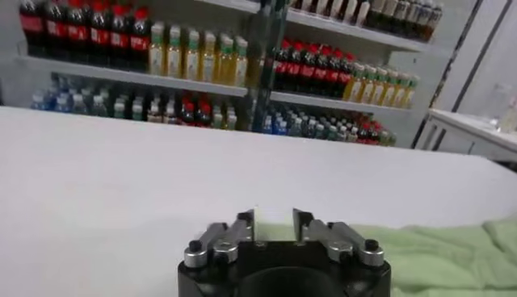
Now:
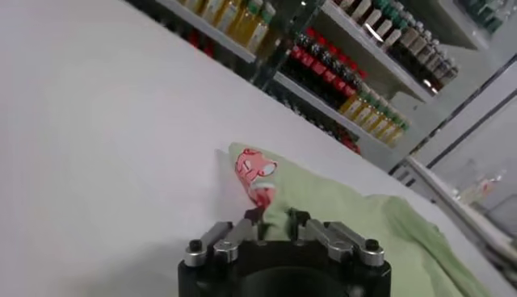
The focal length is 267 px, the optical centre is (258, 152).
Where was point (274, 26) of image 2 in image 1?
[251, 55]
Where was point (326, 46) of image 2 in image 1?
[305, 48]
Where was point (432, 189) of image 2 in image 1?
[466, 132]
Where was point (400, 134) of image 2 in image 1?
[412, 92]
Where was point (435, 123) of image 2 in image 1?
[442, 67]
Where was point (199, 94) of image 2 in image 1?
[219, 176]
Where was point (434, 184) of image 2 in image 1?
[466, 127]
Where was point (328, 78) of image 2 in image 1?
[319, 75]
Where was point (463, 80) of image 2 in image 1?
[450, 14]
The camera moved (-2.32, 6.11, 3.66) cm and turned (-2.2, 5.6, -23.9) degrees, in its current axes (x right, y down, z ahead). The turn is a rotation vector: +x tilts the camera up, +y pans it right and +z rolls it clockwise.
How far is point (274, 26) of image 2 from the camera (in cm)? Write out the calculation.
In image 1: (251, 55)
Lens distortion: small
Without the rotation = (251, 55) rotated by (2.2, -5.6, 23.9) degrees = (268, 44)
Disparity in y = 44 − 26 = 18 px
Pixels from centre = 44 − 152 = -108 px
Depth = (focal length × move down − pixels from centre × move ahead) / disparity = (267 × 6.11 − (-108) × 3.66) / 18 = (1631.37 − (-395.28)) / 18 = 2026.65 / 18 = 112.6 cm
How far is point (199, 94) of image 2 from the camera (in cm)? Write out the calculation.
In image 1: (219, 176)
Lens distortion: small
Without the rotation = (219, 176) rotated by (2.2, -5.6, 23.9) degrees = (188, 143)
Disparity in y = 143 − 94 = 49 px
Pixels from centre = 143 − 152 = -9 px
Depth = (focal length × move down − pixels from centre × move ahead) / disparity = (267 × 6.11 − (-9) × 3.66) / 49 = (1631.37 − (-32.94)) / 49 = 1664.31 / 49 = 34.0 cm
